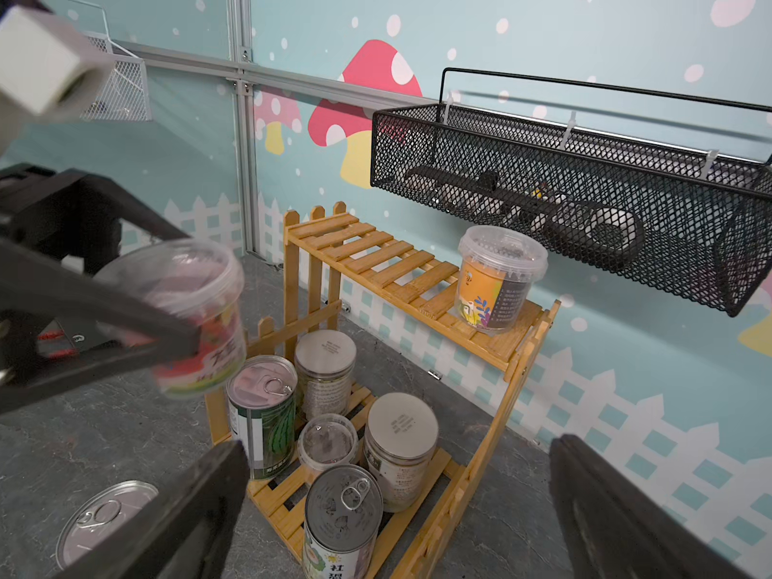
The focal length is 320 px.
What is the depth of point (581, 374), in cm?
50.1
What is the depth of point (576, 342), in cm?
49.2
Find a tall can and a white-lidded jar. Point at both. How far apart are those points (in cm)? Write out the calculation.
Tall can: pixel (344, 495), depth ~ 32.1 cm
White-lidded jar: pixel (402, 427), depth ~ 37.4 cm
Difference in the image plane ~ 7.1 cm
Depth difference = 37.4 - 32.1 = 5.3 cm
Total distance = sqrt(difference in the image plane**2 + depth difference**2) = sqrt(7.1**2 + 5.3**2) = 8.9 cm
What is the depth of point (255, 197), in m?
0.864
